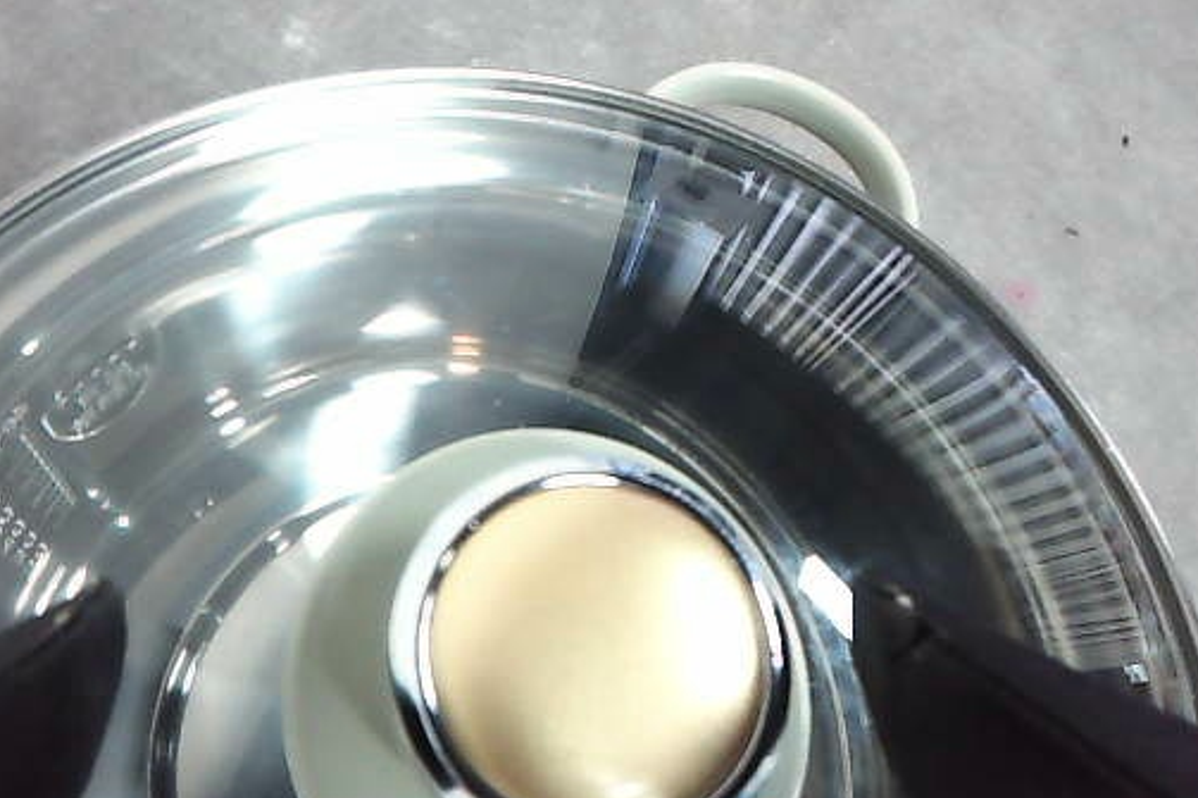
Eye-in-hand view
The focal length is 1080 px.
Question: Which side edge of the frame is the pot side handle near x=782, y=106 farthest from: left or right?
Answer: Left.

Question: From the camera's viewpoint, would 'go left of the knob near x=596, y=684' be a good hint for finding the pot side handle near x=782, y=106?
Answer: No.

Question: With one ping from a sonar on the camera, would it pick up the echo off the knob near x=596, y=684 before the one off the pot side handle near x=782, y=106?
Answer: Yes.

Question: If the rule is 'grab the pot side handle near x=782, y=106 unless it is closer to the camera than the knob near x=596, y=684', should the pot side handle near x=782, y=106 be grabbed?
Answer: Yes.

